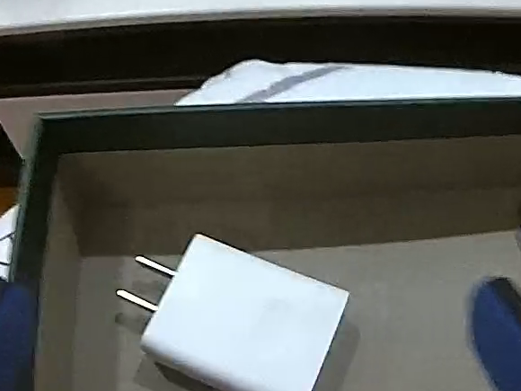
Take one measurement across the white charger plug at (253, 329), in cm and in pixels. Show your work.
True span ≈ 4.9 cm
Edge pixels: (163, 294), (325, 357)
Span in the image = sqrt((325 - 163)^2 + (357 - 294)^2) = 174 px
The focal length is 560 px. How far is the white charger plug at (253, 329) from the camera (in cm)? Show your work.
Distance from the camera = focal length * true span / span in the image = 560 * 4.9 / 174 = 15.8 cm
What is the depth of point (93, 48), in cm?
74.6
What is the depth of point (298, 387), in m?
0.138
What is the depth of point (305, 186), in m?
0.179
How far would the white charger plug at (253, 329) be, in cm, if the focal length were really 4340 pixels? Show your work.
Distance from the camera = focal length * true span / span in the image = 4340 * 4.9 / 174 = 122.2 cm
